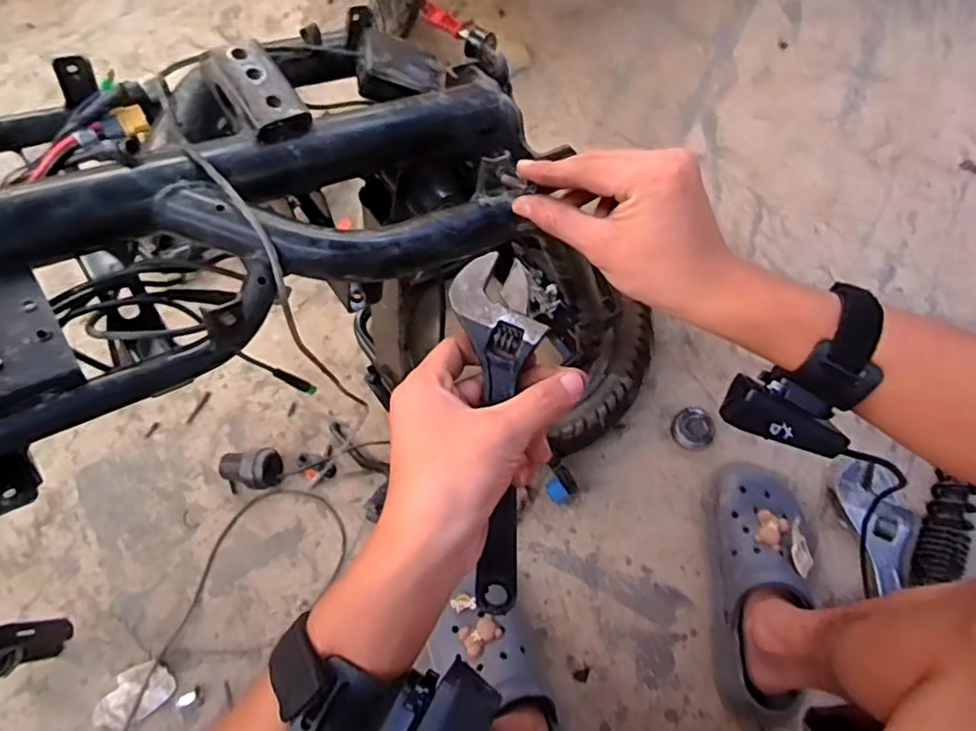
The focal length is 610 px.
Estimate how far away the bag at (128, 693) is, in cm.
69.8
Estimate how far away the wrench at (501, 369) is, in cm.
33.5
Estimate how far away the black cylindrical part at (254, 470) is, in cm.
77.3
